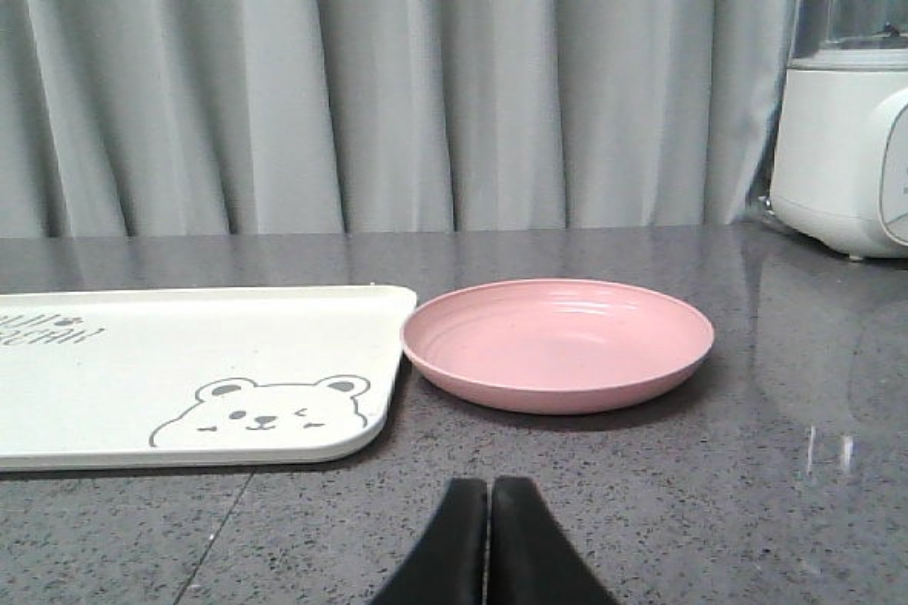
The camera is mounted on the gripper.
Distance from the claw tips to the tray at column 265, row 375 is estimated at 38.6 centimetres.
The camera is separated from the pink plate at column 541, row 346 by 51.0 centimetres.
Measured left/right from the fingertips, the pink plate at column 541, row 346 sits 3.8 centimetres right.
